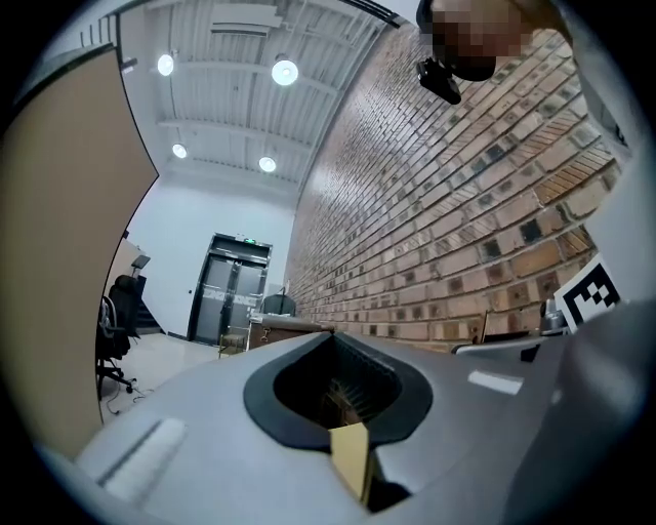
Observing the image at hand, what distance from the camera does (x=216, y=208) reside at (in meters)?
4.007

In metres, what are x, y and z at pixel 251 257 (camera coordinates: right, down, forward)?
(-2.218, -0.067, 4.168)

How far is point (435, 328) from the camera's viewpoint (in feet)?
1.223

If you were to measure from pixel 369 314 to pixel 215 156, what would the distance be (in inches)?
251.44

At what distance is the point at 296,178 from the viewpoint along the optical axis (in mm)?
5195

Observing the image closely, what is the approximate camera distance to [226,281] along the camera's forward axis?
146.07 inches

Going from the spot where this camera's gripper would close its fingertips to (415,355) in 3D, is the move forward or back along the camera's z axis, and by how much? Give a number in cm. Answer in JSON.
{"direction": "back", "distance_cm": 4.0}

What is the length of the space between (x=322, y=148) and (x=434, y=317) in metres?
3.914

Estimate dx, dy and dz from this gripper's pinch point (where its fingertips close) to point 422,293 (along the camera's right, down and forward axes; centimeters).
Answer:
(29.1, 5.4, 33.3)

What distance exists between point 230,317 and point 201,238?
234.4 cm

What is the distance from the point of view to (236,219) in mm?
4207

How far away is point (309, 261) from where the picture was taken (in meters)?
1.897

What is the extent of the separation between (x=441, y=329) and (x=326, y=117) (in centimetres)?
442.1

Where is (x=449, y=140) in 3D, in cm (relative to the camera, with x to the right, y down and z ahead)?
(43.4, -43.0, 38.7)

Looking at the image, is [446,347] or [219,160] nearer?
[446,347]

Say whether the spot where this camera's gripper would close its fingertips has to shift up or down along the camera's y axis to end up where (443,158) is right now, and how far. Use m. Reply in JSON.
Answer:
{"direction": "up", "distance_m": 0.418}

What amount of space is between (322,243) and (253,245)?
137.32 inches

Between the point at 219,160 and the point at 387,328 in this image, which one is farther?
the point at 219,160

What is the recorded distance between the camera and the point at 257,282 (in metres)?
4.064

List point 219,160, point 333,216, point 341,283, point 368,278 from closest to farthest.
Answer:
point 368,278 → point 341,283 → point 333,216 → point 219,160

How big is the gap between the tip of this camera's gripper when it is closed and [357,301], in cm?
69.6

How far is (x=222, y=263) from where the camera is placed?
3797 mm

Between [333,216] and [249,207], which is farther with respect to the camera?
[249,207]

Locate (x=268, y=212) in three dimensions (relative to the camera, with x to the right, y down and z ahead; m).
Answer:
(-1.970, -1.540, 4.703)

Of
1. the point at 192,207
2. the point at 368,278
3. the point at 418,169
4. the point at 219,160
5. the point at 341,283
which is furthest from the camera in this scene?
the point at 219,160

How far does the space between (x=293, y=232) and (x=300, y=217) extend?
870 millimetres

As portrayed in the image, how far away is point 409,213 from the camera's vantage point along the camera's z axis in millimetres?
554
